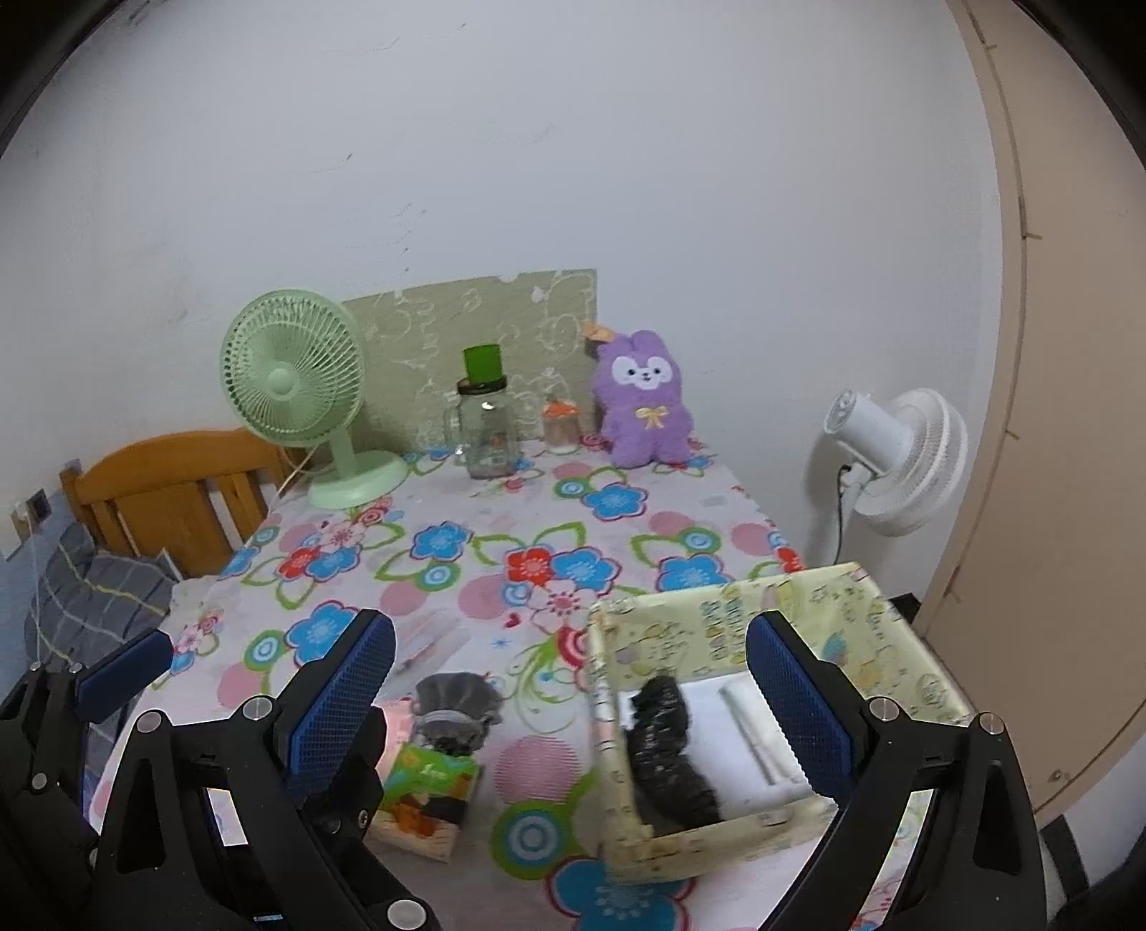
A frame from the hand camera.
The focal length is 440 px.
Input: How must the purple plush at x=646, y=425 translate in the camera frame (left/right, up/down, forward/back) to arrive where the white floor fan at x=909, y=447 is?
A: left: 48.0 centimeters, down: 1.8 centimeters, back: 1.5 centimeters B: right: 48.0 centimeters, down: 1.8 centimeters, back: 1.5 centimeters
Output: B
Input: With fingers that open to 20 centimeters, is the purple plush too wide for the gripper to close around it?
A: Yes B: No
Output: B
